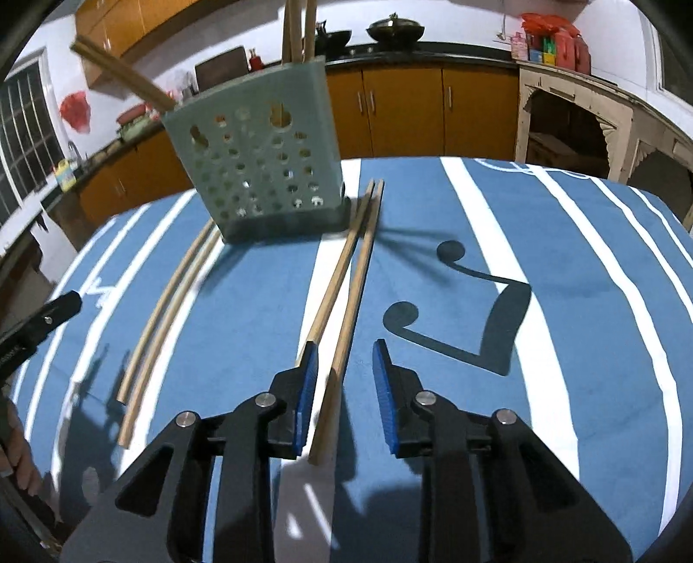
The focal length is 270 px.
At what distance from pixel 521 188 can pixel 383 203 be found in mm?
169

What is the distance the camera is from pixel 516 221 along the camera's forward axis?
209mm

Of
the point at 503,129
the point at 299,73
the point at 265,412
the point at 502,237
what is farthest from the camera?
the point at 503,129

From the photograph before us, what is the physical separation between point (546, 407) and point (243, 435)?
147 millimetres

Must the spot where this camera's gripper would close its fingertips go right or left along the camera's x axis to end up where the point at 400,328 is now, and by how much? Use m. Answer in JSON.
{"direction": "right", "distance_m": 0.032}

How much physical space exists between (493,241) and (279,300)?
175 millimetres

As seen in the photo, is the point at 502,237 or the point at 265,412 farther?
the point at 502,237

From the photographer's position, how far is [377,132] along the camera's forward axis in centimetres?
118.8

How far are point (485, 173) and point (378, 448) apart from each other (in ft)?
1.01

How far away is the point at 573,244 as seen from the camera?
0.18 metres

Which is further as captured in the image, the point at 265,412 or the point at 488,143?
the point at 488,143

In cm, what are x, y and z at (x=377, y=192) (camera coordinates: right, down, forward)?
(3.2, -8.9, 25.9)

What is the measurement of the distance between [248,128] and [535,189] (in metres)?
0.30

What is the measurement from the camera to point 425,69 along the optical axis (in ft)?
2.96

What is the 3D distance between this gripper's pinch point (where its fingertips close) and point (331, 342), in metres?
0.03

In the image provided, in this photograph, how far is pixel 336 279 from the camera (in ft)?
0.61

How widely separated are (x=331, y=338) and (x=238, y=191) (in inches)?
5.69

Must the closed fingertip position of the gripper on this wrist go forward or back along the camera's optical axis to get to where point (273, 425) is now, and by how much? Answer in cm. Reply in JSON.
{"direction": "back", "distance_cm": 5.8}

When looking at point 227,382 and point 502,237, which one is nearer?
point 227,382

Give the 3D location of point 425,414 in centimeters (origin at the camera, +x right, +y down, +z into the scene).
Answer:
(2.5, 4.1, 7.3)

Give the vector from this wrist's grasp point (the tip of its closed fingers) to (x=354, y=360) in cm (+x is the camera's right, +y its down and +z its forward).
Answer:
(0.4, 0.8, 1.7)

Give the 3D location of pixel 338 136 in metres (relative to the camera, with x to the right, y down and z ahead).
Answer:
(-0.035, -0.736, 1.223)

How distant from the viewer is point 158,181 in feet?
4.71

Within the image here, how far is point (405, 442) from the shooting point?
6.5cm

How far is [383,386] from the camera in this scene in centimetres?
9.3

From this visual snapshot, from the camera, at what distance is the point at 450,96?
987mm

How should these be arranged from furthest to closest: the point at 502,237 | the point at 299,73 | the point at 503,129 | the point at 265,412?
1. the point at 503,129
2. the point at 502,237
3. the point at 299,73
4. the point at 265,412
